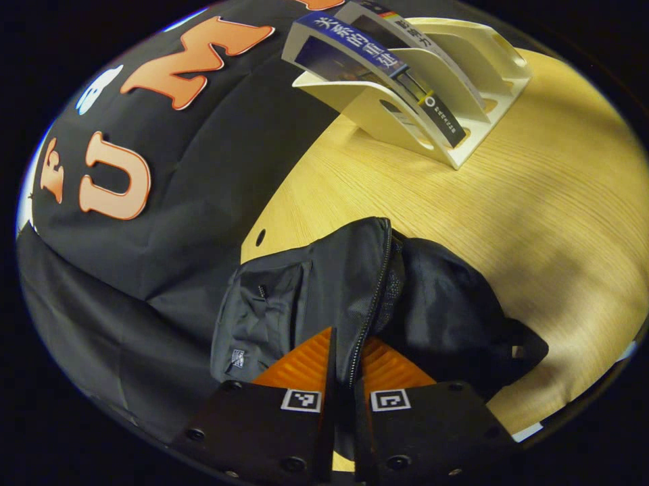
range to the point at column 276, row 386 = 0.073 metres
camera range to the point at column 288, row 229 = 0.481 metres
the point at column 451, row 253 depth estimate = 0.155 metres
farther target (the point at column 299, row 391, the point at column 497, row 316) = the point at column 497, row 316
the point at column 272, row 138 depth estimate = 0.562 metres
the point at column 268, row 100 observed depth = 0.465 metres
